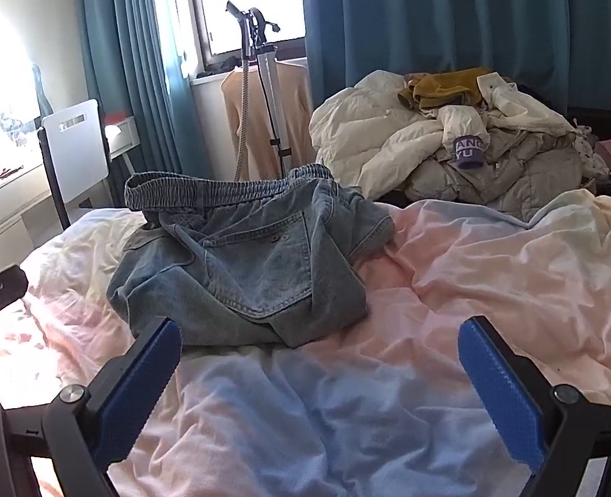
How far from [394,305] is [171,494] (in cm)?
30.7

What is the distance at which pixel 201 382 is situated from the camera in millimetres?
320

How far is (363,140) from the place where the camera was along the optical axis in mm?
1008

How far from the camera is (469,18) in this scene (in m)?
1.035

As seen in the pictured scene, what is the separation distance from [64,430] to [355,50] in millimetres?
1443

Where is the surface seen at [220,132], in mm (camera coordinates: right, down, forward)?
(-430, -570, 1662)

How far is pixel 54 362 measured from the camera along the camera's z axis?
0.370 m

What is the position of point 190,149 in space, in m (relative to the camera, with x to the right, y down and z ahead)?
(-0.595, -0.500, 1.705)

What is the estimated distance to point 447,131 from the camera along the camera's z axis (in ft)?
2.792

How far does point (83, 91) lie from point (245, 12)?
1.210 meters

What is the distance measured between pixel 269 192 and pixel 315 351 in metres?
0.275

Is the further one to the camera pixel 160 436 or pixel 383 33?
pixel 383 33

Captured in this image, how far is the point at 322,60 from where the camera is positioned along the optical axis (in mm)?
1277

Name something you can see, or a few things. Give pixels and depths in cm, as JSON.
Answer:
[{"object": "jeans", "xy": [246, 270], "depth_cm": 43.6}]

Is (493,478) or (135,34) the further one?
(135,34)

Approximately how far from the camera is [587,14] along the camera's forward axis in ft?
2.667

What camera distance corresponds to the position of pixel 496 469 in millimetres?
211

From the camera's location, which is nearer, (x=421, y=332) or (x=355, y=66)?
(x=421, y=332)
